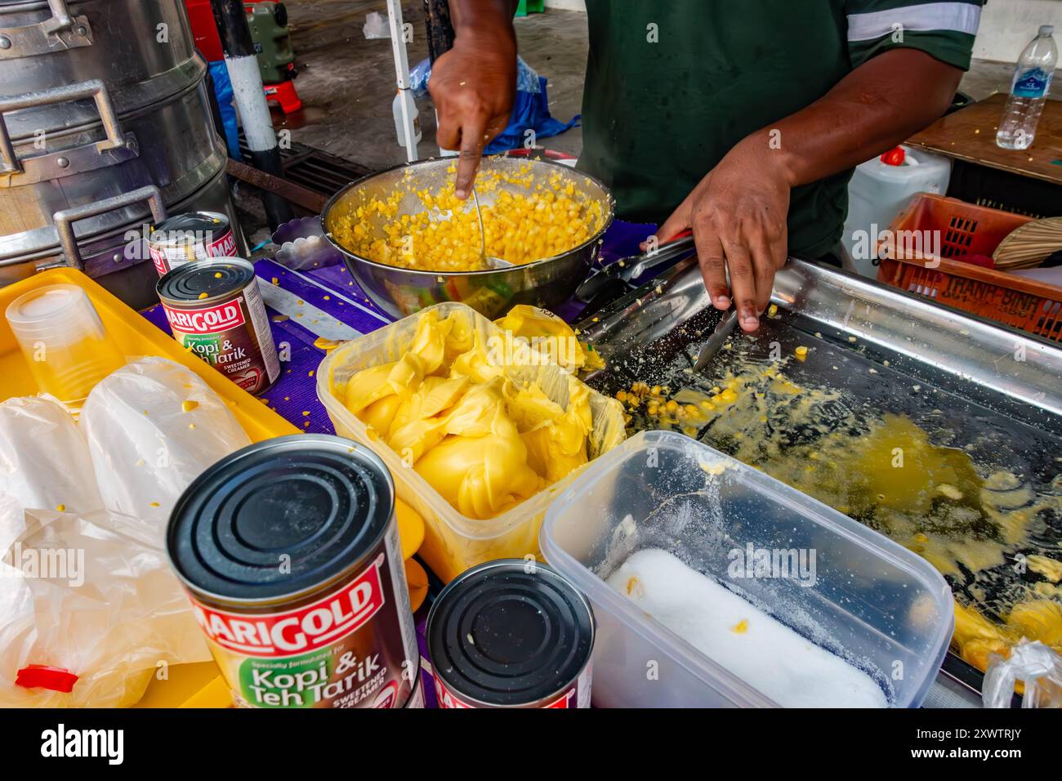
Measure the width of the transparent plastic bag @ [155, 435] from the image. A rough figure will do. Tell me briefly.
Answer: Around 108 millimeters across.
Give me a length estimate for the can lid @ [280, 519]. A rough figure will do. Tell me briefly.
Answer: Looks like 108 millimeters.
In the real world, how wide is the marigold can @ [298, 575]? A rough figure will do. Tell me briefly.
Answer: Around 99 millimeters, I'd say.
